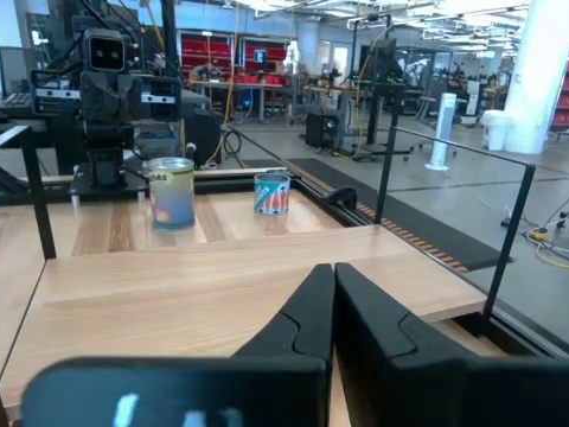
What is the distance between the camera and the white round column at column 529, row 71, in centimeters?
383.2

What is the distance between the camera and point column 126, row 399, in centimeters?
3.7

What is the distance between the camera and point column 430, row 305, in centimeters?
35.6

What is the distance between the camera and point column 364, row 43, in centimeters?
406.8

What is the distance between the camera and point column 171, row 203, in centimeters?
59.2

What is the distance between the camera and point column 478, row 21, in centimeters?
400.0

